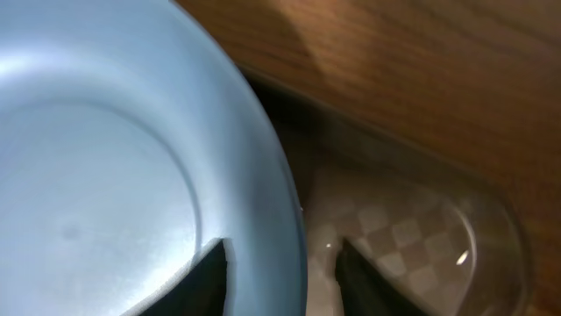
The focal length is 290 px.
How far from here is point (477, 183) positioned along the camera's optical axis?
5.47 inches

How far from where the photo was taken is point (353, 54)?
13.6 centimetres

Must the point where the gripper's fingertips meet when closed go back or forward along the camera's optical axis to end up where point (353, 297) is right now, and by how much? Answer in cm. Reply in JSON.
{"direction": "back", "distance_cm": 2.6}

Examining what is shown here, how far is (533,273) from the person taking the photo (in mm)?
143

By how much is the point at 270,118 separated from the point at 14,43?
0.338ft

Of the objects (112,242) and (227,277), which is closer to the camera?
(227,277)

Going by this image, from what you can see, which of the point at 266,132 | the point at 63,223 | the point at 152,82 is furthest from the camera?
the point at 63,223

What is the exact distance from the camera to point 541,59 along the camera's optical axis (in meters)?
0.139

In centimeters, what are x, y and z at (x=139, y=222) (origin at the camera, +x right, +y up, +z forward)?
(-6.3, -3.0, 13.0)

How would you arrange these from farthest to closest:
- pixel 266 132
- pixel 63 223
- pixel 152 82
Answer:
1. pixel 63 223
2. pixel 152 82
3. pixel 266 132

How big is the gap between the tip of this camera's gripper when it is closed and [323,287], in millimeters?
56

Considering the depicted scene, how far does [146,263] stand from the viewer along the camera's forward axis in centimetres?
13.1

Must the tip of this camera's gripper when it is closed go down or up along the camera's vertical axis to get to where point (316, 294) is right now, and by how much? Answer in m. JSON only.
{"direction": "down", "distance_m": 0.032}

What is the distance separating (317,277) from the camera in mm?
137

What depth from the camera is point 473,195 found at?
135mm

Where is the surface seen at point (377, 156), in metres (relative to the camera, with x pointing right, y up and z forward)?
(0.046, 0.000, 0.133)

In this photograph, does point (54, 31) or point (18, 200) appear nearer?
point (54, 31)

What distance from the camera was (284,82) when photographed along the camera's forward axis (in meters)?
0.131

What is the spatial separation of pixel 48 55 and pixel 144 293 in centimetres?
10.9

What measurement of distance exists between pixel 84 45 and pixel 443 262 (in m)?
0.183

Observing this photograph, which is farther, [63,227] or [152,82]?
[63,227]

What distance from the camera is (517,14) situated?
0.138 m

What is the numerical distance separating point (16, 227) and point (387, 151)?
174mm

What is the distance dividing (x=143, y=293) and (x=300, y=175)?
92mm

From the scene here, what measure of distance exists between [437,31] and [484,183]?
0.256 feet

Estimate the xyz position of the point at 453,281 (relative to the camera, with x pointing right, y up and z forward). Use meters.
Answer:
(0.086, -0.061, 0.138)

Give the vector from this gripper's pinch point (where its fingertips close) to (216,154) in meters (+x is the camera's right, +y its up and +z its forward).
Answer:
(-0.024, 0.036, 0.015)
